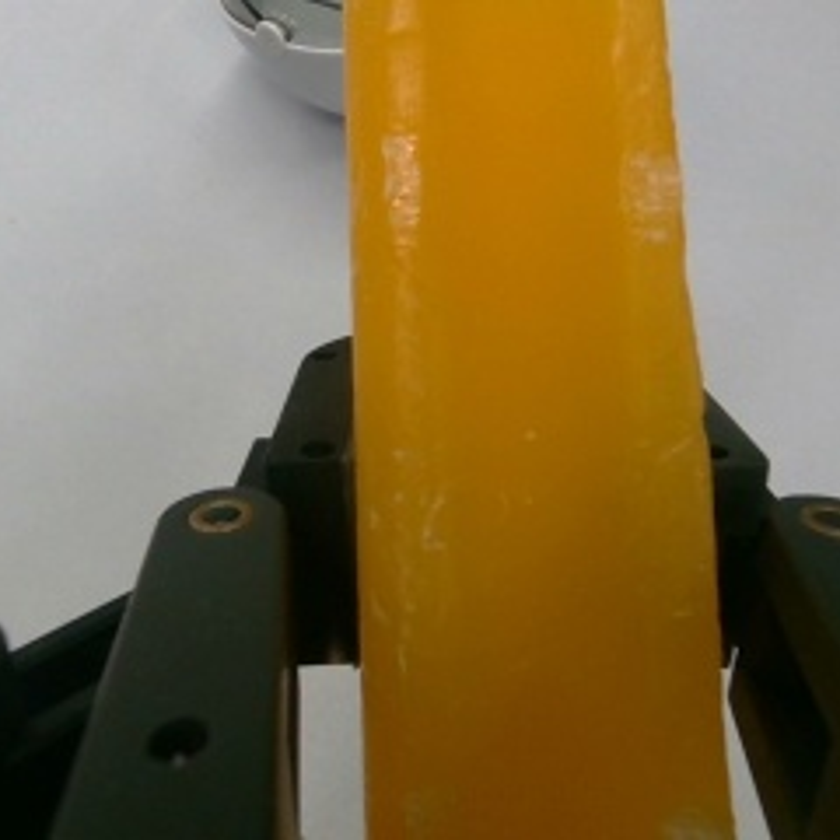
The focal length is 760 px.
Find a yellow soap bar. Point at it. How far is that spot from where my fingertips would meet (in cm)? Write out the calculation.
Where the fingertips would meet: at (467, 387), depth ≈ 10.8 cm
Yellow soap bar: at (533, 481), depth ≈ 7.3 cm
Ahead = object depth − fingertip depth = 7.3 − 10.8 = -3.5 cm
Right of the fingertips ≈ 0.5 cm
Down from the fingertips ≈ 1.0 cm
Straight-line distance = √(ahead² + right² + down²) = √((-3.5)² + 0.5² + 1.0²) = 3.7 cm
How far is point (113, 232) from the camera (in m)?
0.243
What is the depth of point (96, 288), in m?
0.236
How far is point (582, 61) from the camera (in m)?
0.079
